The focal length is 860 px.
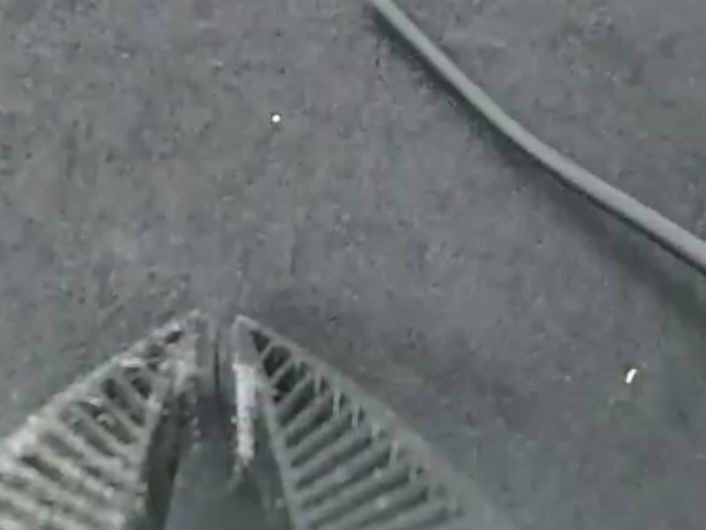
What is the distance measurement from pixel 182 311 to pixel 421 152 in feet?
0.158

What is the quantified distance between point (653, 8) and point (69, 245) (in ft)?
0.359

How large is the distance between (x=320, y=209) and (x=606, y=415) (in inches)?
2.40

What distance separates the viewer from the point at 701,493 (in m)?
0.157

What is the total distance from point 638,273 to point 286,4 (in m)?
0.077

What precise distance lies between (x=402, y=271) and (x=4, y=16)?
0.076m

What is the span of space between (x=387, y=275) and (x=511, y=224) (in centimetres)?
2.4

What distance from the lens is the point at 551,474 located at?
0.496 feet

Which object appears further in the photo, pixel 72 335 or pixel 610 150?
pixel 610 150

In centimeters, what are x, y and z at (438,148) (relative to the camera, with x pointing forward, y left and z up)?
(14.7, -1.4, 2.0)

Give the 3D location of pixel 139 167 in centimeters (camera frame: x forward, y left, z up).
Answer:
(13.5, 3.4, 1.6)

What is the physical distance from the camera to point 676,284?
15.8cm

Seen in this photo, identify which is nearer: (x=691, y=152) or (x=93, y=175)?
(x=93, y=175)

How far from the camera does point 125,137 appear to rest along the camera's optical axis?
134 millimetres

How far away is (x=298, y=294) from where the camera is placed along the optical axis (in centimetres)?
14.0

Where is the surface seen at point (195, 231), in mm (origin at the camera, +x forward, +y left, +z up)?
(137, 25, 5)

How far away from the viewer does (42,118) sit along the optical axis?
131 millimetres

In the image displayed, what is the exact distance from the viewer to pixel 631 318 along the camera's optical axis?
0.155 m

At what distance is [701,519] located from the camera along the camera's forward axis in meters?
0.157

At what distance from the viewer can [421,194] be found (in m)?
0.147
